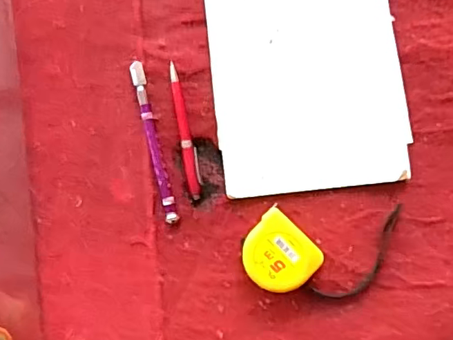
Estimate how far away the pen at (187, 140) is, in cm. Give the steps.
Opposite edges: (173, 62), (196, 201)
True size across the line of sight ≈ 14.2 cm
Size in pixels = sqrt((196 - 173)^2 + (201 - 62)^2) = 141 px
Focal length ≈ 490 px
Distance = focal length * true size / size in pixels = 490 * 14.2 / 141 = 49.3 cm
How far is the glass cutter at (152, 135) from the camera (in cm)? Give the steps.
Opposite edges: (134, 60), (173, 223)
True size across the line of sight ≈ 16.9 cm
Size in pixels = sqrt((173 - 134)^2 + (223 - 60)^2) = 168 px
Distance = focal length * true size / size in pixels = 490 * 16.9 / 168 = 49.3 cm
